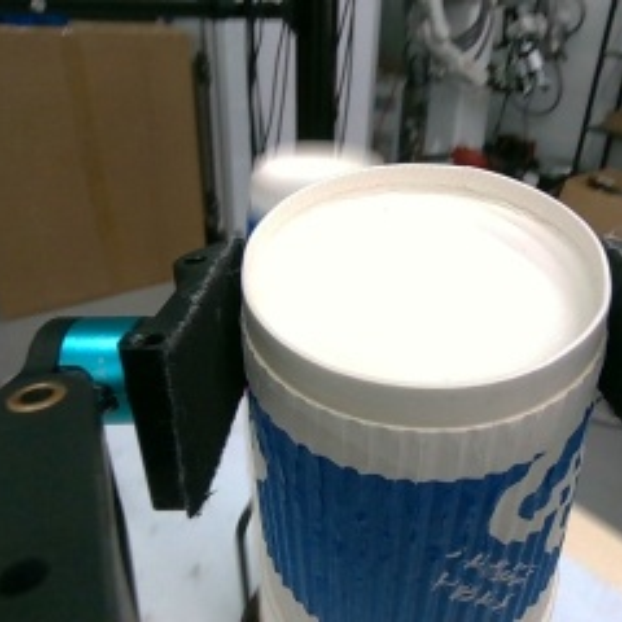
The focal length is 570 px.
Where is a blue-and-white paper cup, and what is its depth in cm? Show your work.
Location: (428, 273)
Endpoints: (252, 393), (594, 393)
Apparent size = 594 − 252 = 342 px
Actual size ≈ 5.3 cm
Depth = focal length × actual size / apparent size = 570 × 5.3 / 342 = 8.8 cm
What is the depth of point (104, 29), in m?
1.72
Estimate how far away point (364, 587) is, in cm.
9.1
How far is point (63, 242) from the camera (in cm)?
191.9
